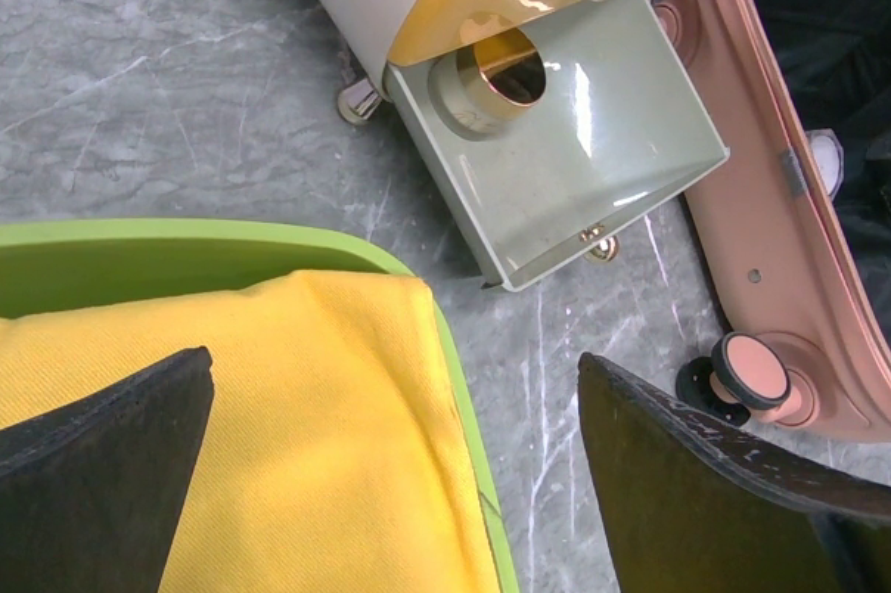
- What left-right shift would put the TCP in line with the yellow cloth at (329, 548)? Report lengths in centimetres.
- 2.6 cm left, roughly.
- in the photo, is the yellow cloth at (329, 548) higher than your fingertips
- No.
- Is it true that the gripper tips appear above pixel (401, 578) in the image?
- Yes.
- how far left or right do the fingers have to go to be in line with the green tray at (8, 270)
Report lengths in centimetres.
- It's 14.0 cm left.
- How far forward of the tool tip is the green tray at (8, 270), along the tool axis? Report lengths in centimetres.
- About 6.5 cm along the axis.
